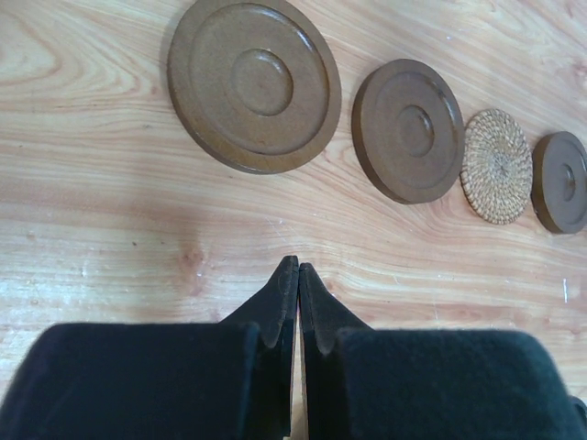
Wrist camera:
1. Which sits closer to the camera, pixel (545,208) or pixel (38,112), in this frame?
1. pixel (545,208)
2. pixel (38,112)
2
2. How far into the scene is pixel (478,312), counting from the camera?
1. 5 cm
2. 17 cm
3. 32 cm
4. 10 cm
3
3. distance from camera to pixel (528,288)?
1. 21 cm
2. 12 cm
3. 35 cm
3
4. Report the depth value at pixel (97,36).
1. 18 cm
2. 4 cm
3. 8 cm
1
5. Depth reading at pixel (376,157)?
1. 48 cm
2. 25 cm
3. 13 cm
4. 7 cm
2
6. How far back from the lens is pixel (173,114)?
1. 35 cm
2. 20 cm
2
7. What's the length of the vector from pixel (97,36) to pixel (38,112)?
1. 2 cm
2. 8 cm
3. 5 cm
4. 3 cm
3
